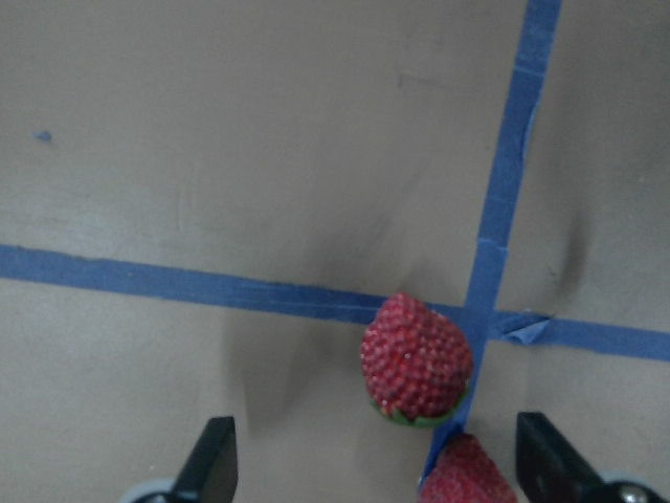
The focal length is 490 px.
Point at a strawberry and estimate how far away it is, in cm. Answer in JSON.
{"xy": [415, 353], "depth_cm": 12.6}
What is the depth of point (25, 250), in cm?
13.9
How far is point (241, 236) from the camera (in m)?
0.143
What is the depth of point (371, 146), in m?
0.140
